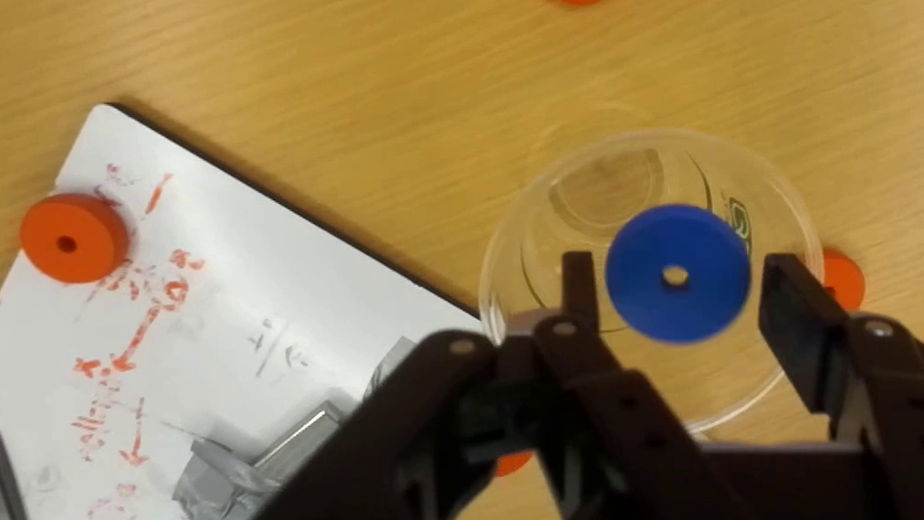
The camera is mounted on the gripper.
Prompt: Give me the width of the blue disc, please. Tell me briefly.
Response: To fit around the blue disc, the fingers should spread 3.4 centimeters.

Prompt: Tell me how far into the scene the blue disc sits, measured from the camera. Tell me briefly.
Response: The camera is separated from the blue disc by 16.1 centimeters.

